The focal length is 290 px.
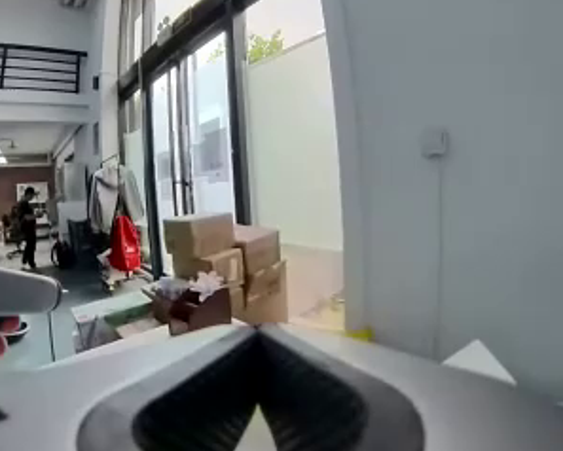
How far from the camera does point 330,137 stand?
4.971ft

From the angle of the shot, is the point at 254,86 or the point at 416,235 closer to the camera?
the point at 416,235

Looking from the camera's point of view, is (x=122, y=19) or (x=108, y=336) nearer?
(x=108, y=336)

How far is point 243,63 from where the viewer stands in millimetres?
1868

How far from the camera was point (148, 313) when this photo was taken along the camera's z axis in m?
1.195

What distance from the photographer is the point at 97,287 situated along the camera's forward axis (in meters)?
2.993

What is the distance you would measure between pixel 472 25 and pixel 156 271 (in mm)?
3496

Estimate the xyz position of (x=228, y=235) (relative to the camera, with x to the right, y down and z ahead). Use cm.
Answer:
(-25.1, 5.3, 135.4)

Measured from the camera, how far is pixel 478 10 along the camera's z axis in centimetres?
67.7

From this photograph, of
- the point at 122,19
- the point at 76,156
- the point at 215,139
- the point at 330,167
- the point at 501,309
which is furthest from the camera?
the point at 76,156

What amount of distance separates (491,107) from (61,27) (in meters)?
6.499

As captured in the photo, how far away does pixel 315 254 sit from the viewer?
1752 mm

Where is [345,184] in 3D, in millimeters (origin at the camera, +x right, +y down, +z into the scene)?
(256, -158, 1115)

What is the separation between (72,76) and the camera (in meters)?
4.049

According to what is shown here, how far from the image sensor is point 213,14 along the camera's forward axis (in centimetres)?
189.6

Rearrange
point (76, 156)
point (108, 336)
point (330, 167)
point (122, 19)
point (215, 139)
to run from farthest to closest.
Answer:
point (76, 156) > point (122, 19) > point (215, 139) > point (330, 167) > point (108, 336)

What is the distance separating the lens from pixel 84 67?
4.156 m

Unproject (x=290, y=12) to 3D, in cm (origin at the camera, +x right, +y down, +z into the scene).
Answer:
(8.3, -136.8, 155.0)

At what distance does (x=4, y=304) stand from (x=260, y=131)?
188.6cm

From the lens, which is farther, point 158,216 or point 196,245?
point 158,216

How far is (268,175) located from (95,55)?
4.221 m

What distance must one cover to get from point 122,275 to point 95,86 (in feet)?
9.931

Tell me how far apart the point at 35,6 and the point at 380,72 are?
20.747 ft
